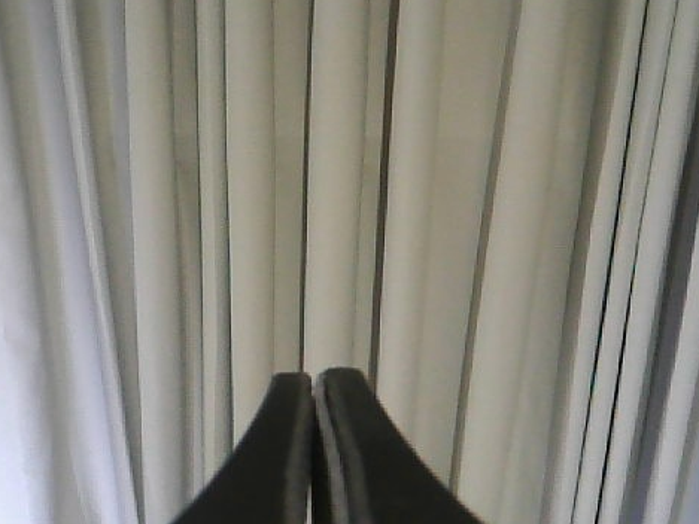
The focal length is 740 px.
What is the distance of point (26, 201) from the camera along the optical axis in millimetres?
933

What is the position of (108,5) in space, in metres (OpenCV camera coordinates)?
(-0.306, -0.327, 0.921)

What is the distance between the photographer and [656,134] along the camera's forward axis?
97.2cm

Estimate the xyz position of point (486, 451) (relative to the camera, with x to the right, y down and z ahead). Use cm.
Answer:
(20.4, 28.4, 112.8)

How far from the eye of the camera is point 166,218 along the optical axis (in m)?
1.006

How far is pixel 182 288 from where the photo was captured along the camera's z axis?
1069 mm

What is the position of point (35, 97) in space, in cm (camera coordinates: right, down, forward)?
(-40.1, -21.1, 92.5)

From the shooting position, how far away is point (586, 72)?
0.999m

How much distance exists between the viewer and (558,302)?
1.074m

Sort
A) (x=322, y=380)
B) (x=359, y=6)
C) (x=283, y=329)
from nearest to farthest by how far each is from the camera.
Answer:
(x=322, y=380) < (x=359, y=6) < (x=283, y=329)

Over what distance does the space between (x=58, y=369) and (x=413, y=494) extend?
1.031m

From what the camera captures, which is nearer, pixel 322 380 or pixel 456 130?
pixel 322 380

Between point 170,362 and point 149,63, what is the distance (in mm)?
432

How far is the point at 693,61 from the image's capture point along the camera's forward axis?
95.8 cm

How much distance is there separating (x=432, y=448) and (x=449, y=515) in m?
1.137

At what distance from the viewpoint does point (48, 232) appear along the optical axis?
0.977 m

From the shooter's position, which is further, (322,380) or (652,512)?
(652,512)

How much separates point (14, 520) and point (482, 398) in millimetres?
675

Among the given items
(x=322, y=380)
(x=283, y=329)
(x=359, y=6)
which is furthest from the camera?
(x=283, y=329)

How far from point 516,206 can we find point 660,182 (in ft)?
0.599

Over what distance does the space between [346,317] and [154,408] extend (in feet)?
1.047

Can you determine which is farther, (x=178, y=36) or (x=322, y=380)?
(x=178, y=36)

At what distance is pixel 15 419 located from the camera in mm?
977
